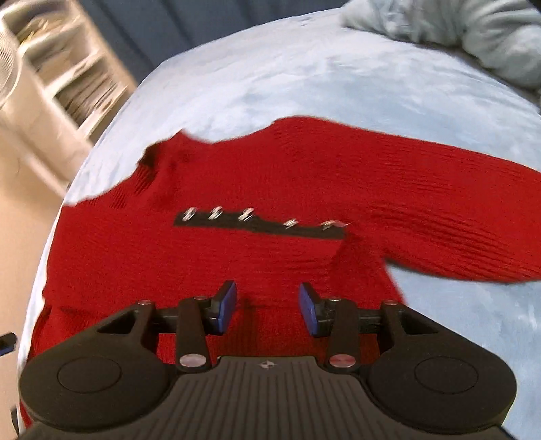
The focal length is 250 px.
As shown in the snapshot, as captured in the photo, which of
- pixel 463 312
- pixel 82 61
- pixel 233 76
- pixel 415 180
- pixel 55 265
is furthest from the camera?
pixel 82 61

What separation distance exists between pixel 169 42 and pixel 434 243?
1228 millimetres

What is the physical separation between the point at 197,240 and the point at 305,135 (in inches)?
5.99

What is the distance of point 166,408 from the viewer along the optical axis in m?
0.038

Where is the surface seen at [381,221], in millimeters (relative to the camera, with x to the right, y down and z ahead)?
(88, 1, 190)

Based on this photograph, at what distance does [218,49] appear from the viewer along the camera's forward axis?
0.770 metres

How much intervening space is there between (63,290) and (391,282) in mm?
347

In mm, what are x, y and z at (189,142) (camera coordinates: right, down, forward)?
(-112, -107, 330)

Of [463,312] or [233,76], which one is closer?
[463,312]

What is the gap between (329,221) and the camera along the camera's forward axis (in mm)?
200

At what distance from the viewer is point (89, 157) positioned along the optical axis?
56.8cm

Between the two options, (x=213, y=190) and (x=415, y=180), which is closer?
(x=415, y=180)

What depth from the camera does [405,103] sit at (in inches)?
11.65

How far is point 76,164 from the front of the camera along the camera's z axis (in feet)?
2.622

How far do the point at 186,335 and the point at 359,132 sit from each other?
252mm

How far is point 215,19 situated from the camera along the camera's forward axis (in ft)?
2.720

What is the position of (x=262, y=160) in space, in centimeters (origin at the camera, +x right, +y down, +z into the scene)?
(-0.8, -6.2, 26.2)

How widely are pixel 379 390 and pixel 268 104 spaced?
410 millimetres

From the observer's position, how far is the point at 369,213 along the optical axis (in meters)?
0.196

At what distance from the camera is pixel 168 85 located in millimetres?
686

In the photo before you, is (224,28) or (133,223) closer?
(133,223)

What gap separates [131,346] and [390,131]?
0.316 meters

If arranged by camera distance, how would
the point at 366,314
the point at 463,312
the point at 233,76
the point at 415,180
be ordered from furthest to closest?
1. the point at 233,76
2. the point at 415,180
3. the point at 463,312
4. the point at 366,314
